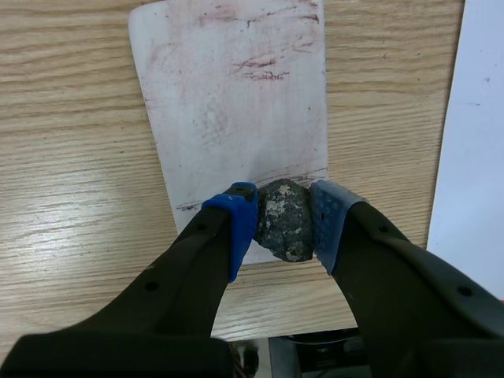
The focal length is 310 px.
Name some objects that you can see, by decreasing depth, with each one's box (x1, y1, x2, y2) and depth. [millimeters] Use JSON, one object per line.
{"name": "white paper sheet", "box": [428, 0, 504, 300], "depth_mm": 140}
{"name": "white paper sheet", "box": [129, 0, 328, 232], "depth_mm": 102}

